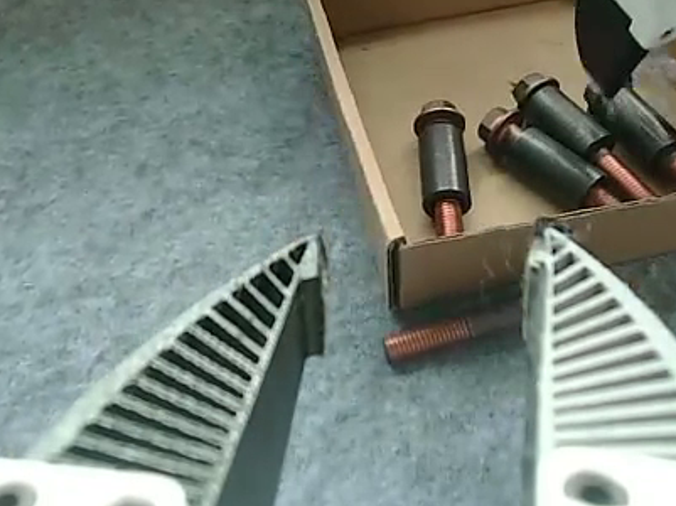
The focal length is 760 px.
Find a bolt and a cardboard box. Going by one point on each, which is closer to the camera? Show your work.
Bolt: at (439, 123), depth ≈ 29.7 cm
Cardboard box: at (447, 19), depth ≈ 36.7 cm
Comparison: 29.7 < 36.7
Closer to the camera: bolt
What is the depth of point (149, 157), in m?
0.317
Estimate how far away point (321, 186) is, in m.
0.300
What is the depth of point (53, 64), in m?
0.364
